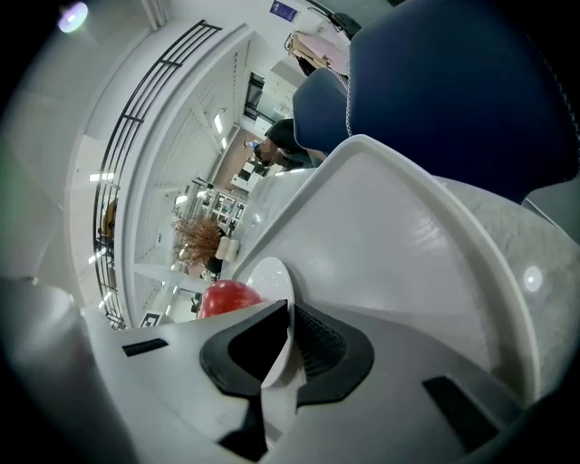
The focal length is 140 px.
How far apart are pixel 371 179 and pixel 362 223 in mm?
39

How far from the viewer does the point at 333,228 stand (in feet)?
0.400

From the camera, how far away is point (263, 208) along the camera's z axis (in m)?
0.425

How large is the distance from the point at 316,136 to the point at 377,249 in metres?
0.622

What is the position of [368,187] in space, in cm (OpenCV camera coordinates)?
(6.4, -3.9, 10.1)

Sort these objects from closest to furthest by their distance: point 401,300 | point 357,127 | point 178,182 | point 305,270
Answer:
point 401,300 < point 305,270 < point 357,127 < point 178,182

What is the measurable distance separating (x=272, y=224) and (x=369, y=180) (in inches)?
5.62

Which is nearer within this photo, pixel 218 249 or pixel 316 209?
pixel 316 209

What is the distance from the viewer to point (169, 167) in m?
2.498

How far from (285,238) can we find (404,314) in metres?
0.158

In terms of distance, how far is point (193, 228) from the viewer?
16.77 inches

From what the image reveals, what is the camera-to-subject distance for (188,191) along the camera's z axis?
6.544ft

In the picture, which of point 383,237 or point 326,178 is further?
point 326,178

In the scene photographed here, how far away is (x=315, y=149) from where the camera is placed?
63.0 centimetres

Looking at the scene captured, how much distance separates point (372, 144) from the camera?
95 millimetres

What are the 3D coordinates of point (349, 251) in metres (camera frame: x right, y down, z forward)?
(0.045, 0.013, 0.101)

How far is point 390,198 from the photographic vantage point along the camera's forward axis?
82 millimetres
